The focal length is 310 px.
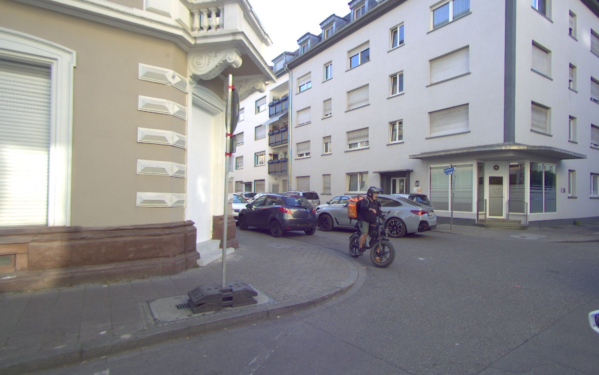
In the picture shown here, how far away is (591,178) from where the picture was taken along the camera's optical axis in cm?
2019

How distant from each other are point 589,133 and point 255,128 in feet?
89.4

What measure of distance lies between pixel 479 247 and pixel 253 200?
7.83 m

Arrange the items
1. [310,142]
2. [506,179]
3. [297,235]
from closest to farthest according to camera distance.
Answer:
1. [297,235]
2. [506,179]
3. [310,142]

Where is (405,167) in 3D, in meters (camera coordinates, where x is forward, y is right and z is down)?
(17.45, 5.90, -1.08)

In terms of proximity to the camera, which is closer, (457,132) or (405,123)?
(457,132)

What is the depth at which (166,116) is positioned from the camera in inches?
225

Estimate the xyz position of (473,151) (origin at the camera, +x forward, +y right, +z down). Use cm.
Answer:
(1469, 814, -162)

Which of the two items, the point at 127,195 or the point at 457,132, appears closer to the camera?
the point at 127,195

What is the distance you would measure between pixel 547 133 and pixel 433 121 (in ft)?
17.8

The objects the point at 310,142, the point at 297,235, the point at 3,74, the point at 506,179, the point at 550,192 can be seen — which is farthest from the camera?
the point at 310,142

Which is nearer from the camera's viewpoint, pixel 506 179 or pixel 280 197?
pixel 280 197

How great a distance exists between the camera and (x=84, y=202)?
199 inches

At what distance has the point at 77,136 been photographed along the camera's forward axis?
4.99 metres

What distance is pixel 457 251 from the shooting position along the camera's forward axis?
8.13m

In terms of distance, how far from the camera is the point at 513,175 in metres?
18.2

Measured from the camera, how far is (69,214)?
4.94 metres

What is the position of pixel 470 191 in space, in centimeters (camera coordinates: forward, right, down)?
(1483, 805, 20)

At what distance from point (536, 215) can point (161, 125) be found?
16753 millimetres

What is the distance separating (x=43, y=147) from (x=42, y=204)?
871 millimetres

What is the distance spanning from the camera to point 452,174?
1343 cm

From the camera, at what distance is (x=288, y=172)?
2816 cm

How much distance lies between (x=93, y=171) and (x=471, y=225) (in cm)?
1456
